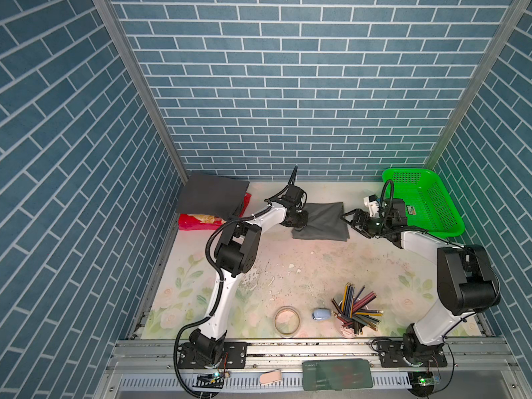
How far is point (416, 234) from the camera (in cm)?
66.2
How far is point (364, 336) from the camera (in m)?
0.792
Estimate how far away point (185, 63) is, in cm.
84.5
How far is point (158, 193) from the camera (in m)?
1.015
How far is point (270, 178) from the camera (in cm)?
126.8
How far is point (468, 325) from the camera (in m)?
0.816
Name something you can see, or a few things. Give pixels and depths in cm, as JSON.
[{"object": "folded dark grey t shirt", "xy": [212, 194], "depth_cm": 101.2}, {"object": "bundle of coloured pencils", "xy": [352, 310], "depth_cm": 75.9}, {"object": "small blue pencil sharpener", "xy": [318, 314], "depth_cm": 79.3}, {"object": "roll of clear tape", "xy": [287, 321], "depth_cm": 81.7}, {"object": "pink eraser block", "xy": [274, 375], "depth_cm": 69.8}]
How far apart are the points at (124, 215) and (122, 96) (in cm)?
39.0
